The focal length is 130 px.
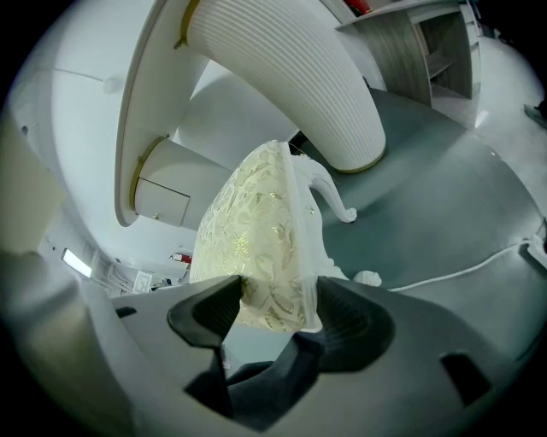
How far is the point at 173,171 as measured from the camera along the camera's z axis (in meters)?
0.46

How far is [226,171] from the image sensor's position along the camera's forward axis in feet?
2.13
